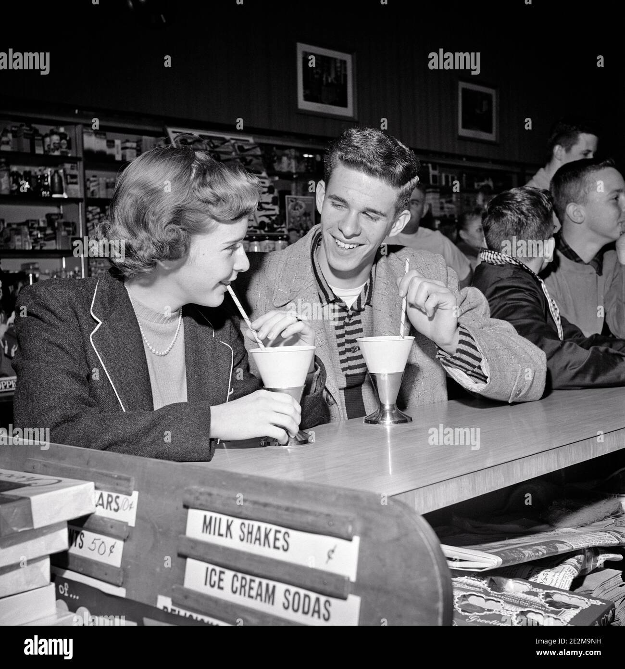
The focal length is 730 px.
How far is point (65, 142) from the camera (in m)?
5.598
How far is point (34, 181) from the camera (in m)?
5.547
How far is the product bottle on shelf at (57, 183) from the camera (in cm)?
559.0
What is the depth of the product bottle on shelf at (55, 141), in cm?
554.7
